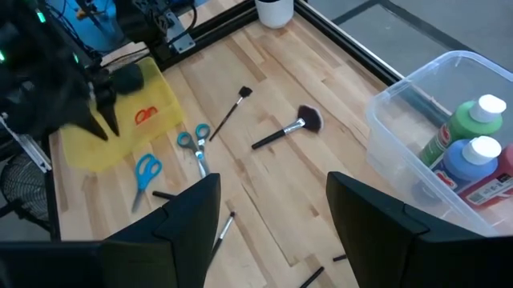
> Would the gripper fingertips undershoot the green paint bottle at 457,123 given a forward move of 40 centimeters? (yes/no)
No.
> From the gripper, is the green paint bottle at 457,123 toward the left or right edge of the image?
Right.
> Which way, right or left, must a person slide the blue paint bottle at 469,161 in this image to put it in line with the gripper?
Left.
